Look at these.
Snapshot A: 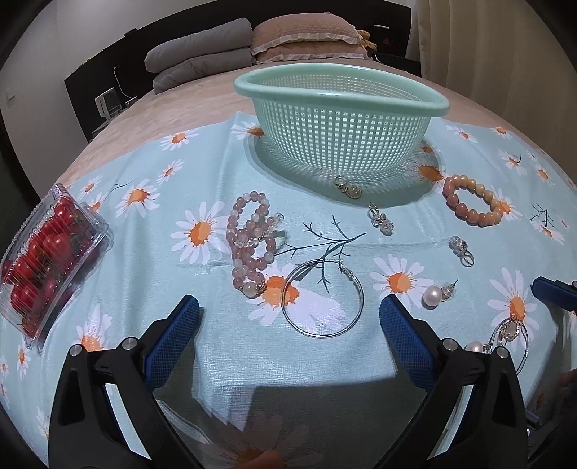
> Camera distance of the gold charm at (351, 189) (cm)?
17.0 centimetres
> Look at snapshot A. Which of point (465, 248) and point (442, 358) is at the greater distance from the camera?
point (465, 248)
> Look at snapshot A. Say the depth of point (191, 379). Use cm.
8.5 centimetres
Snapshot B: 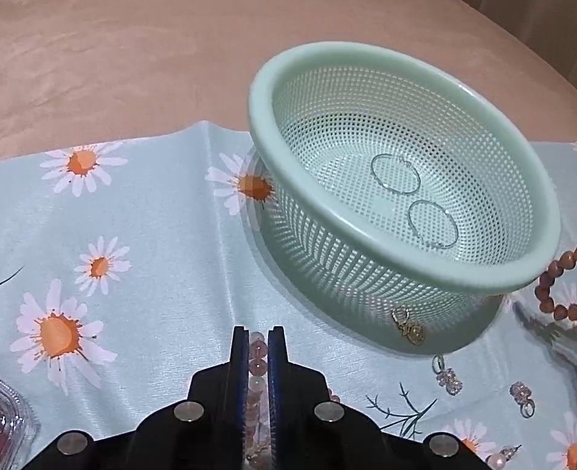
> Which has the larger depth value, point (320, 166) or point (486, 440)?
point (320, 166)
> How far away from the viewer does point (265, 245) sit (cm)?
22.4 centimetres
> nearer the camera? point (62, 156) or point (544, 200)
point (544, 200)
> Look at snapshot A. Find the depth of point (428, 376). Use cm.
5.4 centimetres
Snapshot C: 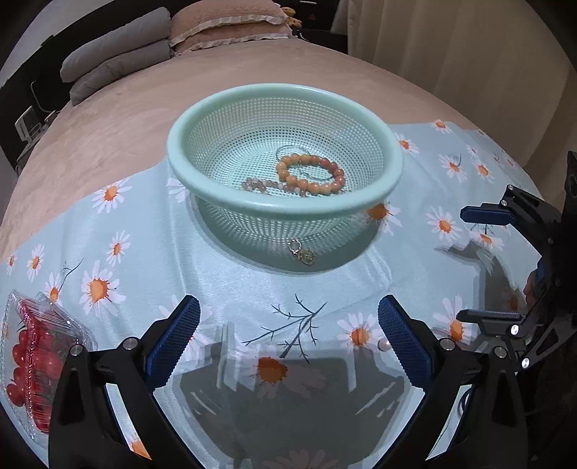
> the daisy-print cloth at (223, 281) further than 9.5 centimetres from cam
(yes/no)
yes
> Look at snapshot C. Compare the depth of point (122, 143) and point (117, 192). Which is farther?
point (122, 143)
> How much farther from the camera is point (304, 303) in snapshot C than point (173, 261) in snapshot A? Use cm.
3.1 centimetres
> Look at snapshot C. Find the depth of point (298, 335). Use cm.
15.3 centimetres
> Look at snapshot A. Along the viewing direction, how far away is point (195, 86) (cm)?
67.2 centimetres
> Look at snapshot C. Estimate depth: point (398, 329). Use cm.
8.6 centimetres
